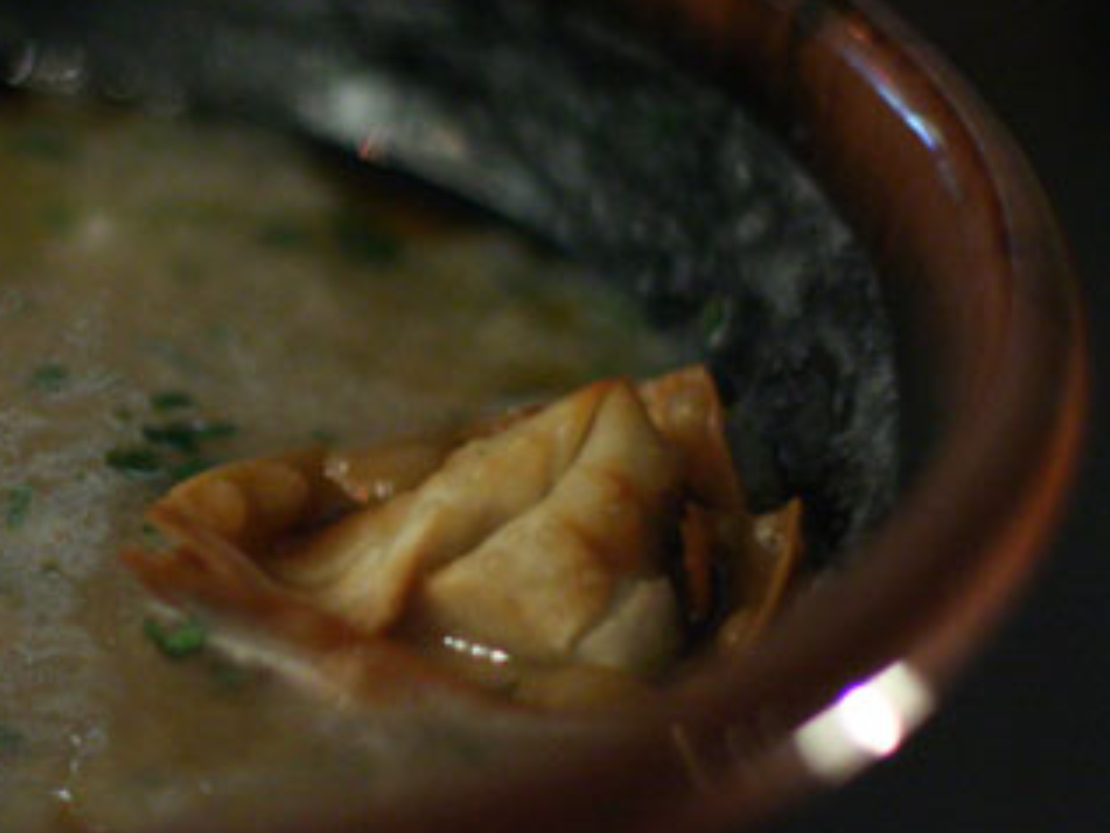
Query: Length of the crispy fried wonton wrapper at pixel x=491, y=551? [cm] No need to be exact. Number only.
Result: 5
